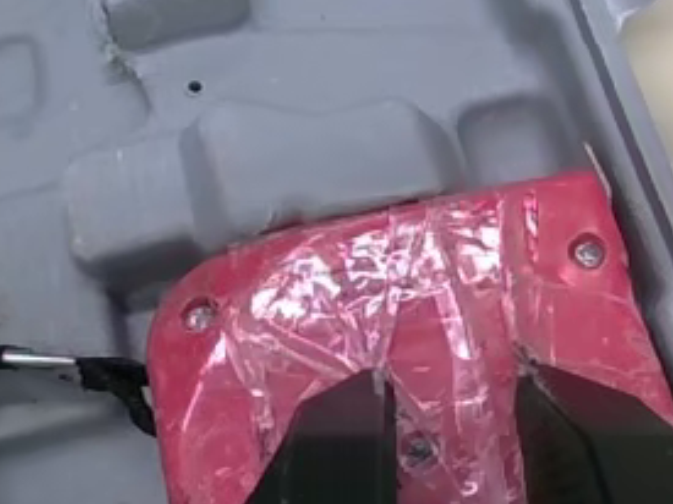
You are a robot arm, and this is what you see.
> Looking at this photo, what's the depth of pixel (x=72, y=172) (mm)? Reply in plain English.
The z-distance from the camera to pixel (x=72, y=172) is 127 millimetres.
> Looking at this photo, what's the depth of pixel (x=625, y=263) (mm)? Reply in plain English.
The z-distance from the camera to pixel (x=625, y=263) is 109 millimetres.
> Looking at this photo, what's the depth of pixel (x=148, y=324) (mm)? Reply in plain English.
The z-distance from the camera to pixel (x=148, y=324) is 123 millimetres.
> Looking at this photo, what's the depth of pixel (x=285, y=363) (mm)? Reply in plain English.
The z-distance from the camera to pixel (x=285, y=363) is 106 millimetres.
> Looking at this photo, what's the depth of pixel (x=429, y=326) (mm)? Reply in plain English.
The z-distance from the camera to pixel (x=429, y=326) is 106 millimetres.
